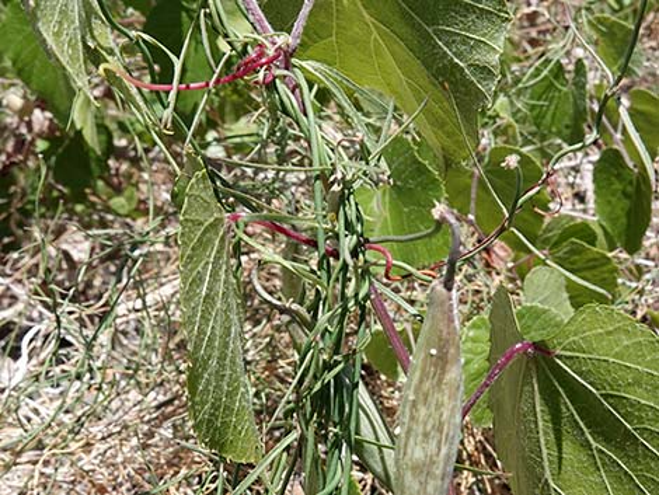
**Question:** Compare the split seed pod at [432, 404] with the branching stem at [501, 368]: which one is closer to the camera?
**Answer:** the split seed pod

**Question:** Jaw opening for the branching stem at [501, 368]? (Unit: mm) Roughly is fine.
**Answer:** 3 mm

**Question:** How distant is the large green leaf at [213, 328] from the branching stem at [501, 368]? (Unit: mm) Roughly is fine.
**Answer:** 102 mm

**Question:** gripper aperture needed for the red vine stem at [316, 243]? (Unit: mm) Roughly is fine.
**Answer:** 2 mm

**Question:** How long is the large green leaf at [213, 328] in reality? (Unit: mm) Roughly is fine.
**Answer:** 85 mm

